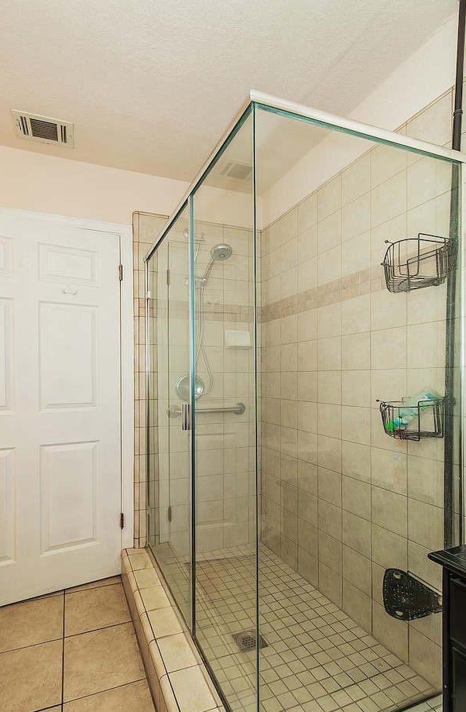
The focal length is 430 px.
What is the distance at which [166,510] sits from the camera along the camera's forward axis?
2.18 meters

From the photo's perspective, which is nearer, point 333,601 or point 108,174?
point 333,601

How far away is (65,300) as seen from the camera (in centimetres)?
244

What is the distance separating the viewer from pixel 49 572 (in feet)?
7.72

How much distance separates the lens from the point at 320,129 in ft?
4.14

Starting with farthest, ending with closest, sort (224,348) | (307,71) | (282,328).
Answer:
(307,71) → (224,348) → (282,328)

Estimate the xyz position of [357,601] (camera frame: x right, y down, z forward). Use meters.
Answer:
(0.37, 0.74, 1.28)

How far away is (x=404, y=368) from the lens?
1336 millimetres

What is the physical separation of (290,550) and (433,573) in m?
0.50

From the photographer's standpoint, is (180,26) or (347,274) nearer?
(347,274)

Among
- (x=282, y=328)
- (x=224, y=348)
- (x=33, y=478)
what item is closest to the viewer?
(x=282, y=328)

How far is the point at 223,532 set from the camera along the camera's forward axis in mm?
1442

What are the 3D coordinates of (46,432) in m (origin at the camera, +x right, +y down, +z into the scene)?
(-1.02, 0.42, 2.38)

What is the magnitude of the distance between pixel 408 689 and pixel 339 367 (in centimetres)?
104

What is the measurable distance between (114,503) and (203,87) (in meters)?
2.20

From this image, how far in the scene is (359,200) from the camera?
1308 millimetres

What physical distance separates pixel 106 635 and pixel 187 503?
77 centimetres

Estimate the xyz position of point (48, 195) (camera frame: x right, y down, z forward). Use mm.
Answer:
(-1034, -896, 2462)

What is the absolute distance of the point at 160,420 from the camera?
92.9 inches

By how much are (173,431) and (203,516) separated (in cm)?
55

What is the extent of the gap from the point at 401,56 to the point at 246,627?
2.09 metres

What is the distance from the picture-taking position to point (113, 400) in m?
2.56

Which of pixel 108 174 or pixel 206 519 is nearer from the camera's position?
pixel 206 519
